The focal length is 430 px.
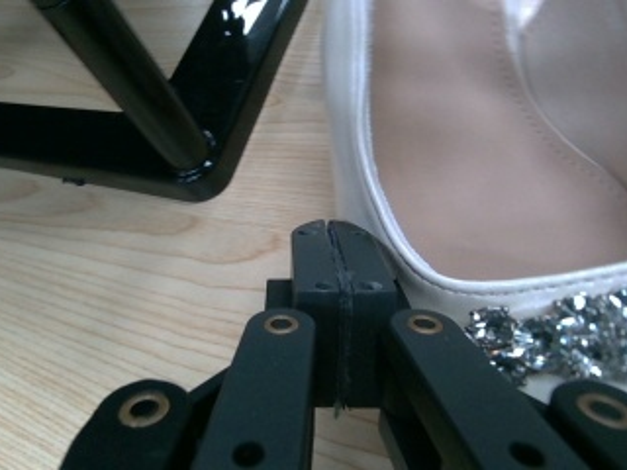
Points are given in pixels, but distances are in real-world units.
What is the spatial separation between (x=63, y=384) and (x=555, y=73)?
178 mm

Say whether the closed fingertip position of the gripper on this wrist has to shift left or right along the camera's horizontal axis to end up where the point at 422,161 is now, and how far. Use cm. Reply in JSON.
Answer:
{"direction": "right", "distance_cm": 3.0}

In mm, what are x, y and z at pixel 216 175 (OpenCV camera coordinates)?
(-34, -21, 149)

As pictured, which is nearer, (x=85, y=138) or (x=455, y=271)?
(x=455, y=271)

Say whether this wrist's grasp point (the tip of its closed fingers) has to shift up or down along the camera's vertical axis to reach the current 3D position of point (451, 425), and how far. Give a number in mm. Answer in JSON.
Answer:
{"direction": "down", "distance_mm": 16}

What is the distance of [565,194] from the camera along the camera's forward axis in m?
0.108

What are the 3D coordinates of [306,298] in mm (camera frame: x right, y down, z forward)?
(-1, 12, 78)

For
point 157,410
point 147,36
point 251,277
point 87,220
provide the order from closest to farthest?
point 157,410 → point 251,277 → point 87,220 → point 147,36

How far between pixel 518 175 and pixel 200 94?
0.379 ft

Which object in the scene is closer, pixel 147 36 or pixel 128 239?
pixel 128 239

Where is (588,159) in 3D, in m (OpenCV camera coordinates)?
(0.070, -0.019, 0.112)

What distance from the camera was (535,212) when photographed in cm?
10.7

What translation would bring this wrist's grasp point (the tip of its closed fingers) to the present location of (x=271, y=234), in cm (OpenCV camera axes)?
(-1.8, -0.7, 3.0)

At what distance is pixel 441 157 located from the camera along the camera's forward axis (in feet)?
0.427

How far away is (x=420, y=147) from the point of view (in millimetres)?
136

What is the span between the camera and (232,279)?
13.9cm

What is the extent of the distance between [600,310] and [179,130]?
0.392 feet

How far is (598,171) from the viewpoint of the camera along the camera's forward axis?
0.356 feet

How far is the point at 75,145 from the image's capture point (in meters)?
0.168

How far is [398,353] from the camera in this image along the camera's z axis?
0.067m

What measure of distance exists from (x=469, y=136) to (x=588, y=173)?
34 millimetres

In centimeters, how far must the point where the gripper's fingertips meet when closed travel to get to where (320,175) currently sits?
4.5

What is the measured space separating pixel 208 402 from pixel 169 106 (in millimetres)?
93

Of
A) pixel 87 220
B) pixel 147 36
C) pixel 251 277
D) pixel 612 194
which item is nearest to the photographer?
pixel 612 194

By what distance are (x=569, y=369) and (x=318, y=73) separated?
0.133 metres

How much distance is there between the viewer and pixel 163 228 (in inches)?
6.07
